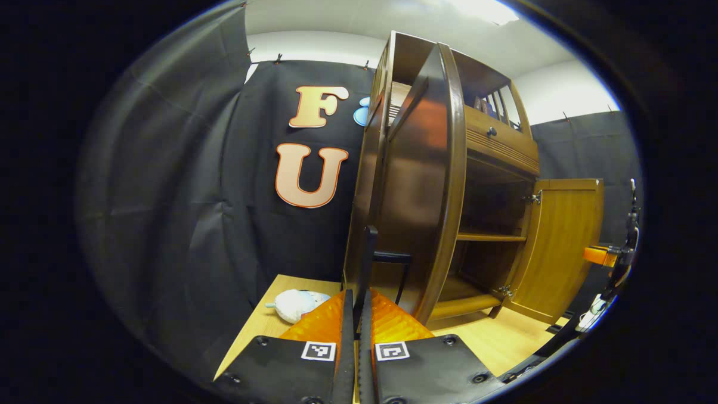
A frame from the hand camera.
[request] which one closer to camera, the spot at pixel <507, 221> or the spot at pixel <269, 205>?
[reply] The spot at pixel <507, 221> is the nearer one.
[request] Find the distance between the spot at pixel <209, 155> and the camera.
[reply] Roughly 59.0 cm from the viewpoint.
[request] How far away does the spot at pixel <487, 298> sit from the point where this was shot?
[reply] I'd estimate 50.6 cm.
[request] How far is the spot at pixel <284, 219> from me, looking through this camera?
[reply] Close to 83.2 cm.
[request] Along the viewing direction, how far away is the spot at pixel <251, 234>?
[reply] 81.2 cm.
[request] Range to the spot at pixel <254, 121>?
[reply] Approximately 78.3 cm.
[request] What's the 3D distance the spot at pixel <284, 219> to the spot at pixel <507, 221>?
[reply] About 94.9 cm apart.
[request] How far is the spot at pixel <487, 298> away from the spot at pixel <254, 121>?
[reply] Somewhere around 136.4 cm.
